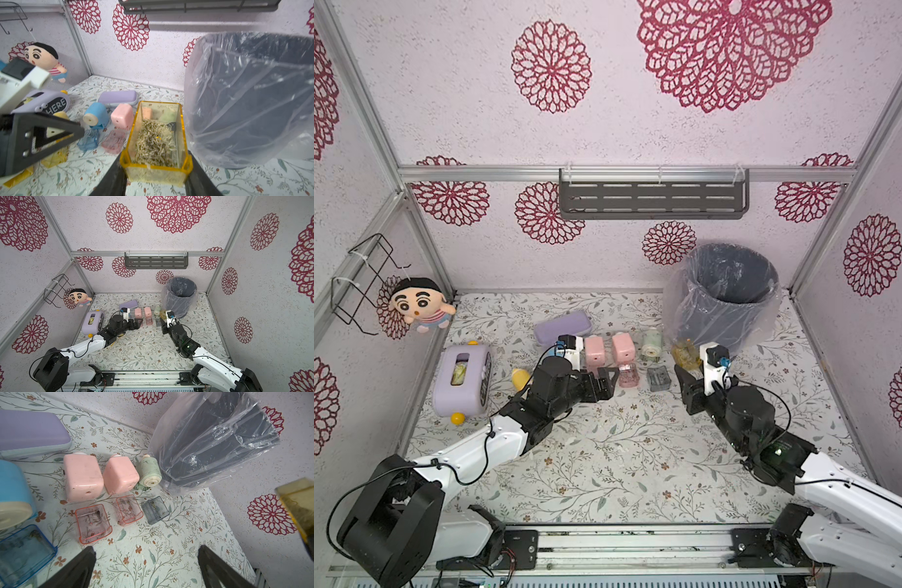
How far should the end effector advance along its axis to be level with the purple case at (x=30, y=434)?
approximately 15.2 cm

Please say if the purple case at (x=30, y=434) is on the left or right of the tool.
left

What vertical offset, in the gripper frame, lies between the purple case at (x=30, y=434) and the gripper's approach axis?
up: 8.1 cm

